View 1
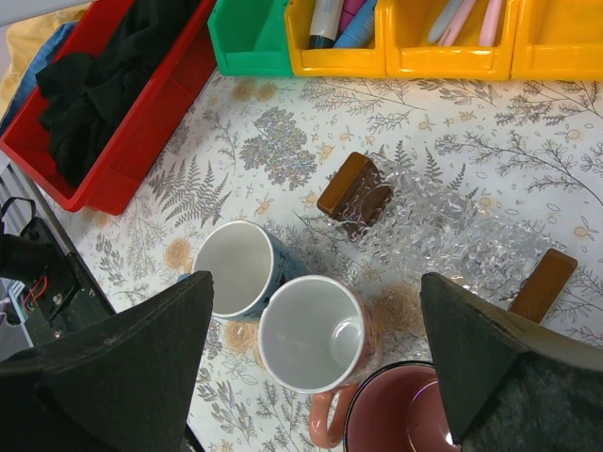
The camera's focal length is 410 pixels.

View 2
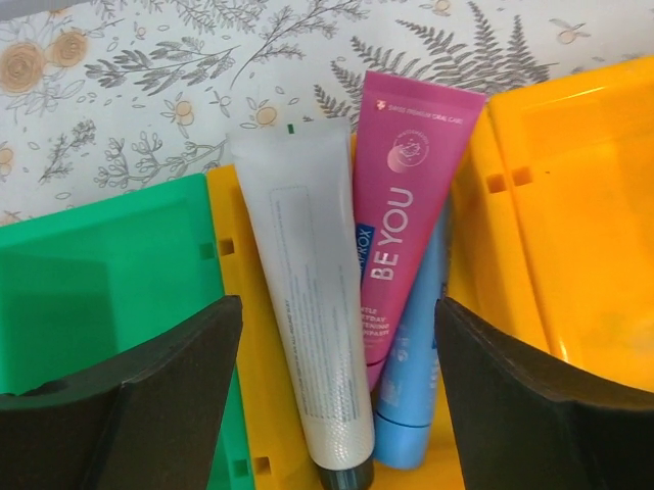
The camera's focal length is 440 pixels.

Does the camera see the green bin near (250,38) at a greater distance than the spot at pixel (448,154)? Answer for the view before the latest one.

yes

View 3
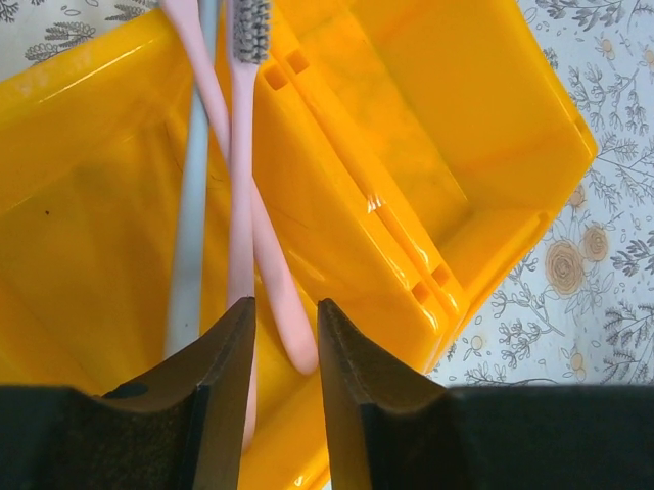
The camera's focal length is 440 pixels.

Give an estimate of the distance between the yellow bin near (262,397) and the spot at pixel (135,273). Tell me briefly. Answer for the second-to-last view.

Looks like 145 millimetres.

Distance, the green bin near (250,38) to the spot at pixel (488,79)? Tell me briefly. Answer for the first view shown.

About 347 millimetres apart.

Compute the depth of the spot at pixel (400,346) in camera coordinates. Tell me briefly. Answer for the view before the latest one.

It's about 209 millimetres away.

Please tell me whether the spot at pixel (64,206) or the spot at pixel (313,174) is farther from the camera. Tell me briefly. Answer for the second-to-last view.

I think the spot at pixel (64,206).

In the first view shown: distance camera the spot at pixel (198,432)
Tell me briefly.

I'd estimate 424 millimetres.

